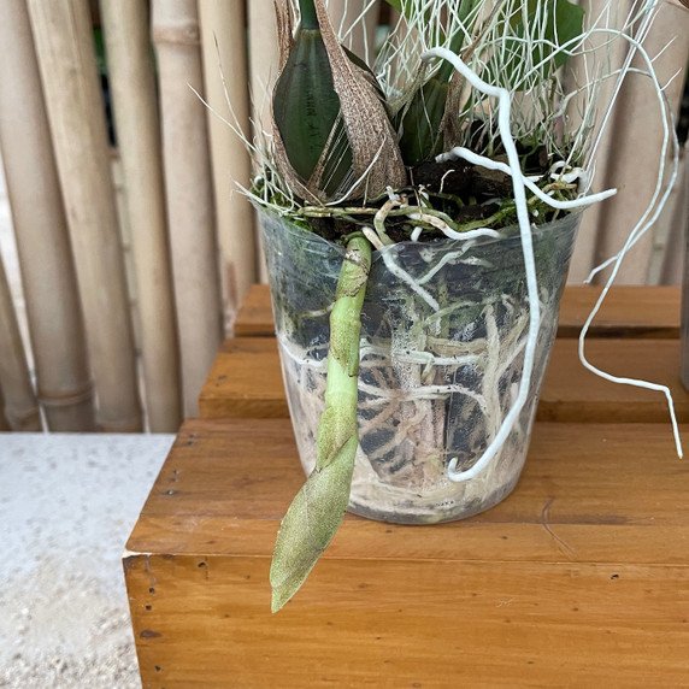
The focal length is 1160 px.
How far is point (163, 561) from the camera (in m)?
0.497
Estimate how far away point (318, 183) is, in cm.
43.9
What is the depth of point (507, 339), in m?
0.458
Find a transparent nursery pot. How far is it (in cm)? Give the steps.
Position in the image: (420, 361)
Endpoints: (399, 243), (447, 520)
Size in pixels = sqrt((447 - 399)^2 + (520 - 243)^2) = 281 px
True size: about 11.2 cm
Distance from the camera = focal length * true size / size in pixels = 1160 * 11.2 / 281 = 46.2 cm
